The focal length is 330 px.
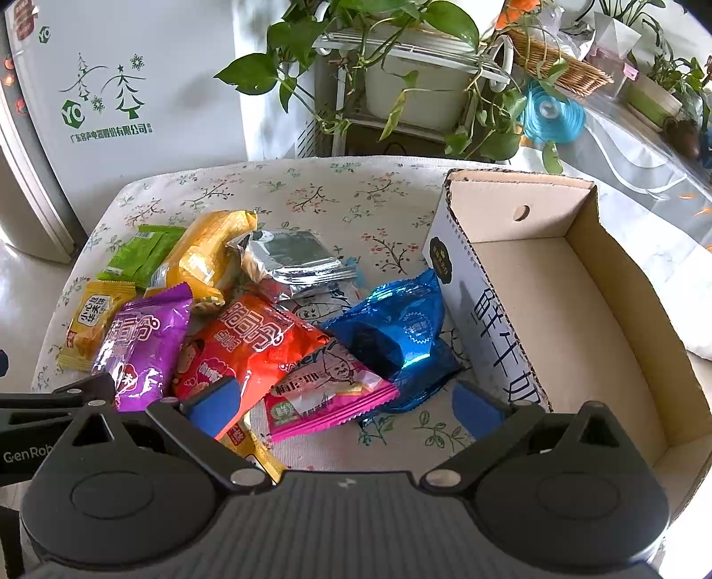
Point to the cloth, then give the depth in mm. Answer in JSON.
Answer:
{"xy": [312, 191], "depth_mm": 349}

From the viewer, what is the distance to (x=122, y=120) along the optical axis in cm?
34.5

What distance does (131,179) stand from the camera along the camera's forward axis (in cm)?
44.3

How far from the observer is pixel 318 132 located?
24.85 inches

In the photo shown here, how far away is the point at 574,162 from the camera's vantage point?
0.381 metres

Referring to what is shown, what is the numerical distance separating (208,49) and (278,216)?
21.8 cm

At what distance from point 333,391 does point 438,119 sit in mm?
582

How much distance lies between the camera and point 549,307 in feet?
0.852

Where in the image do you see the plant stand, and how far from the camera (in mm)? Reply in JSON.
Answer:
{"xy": [430, 57], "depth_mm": 269}

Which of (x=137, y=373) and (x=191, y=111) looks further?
(x=191, y=111)

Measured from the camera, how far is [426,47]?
11.36 inches

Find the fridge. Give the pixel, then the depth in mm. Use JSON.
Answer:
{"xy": [134, 88], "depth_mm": 302}

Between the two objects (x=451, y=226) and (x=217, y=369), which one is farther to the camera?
(x=451, y=226)

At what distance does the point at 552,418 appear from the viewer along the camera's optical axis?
2.87 inches

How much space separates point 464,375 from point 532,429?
166 millimetres

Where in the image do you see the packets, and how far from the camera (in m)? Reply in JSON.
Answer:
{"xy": [249, 330], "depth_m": 0.187}

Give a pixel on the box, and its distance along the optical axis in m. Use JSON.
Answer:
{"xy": [574, 284], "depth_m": 0.276}

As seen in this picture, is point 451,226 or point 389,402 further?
point 451,226

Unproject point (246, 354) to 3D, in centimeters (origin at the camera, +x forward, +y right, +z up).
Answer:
(16.8, -5.2, -2.7)

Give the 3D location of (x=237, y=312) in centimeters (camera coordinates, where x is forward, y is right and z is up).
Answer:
(21.0, -7.1, -0.6)

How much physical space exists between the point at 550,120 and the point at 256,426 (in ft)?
1.658

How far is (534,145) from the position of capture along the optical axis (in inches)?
15.39

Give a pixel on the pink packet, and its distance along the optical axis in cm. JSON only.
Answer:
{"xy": [329, 397], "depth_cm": 17.1}
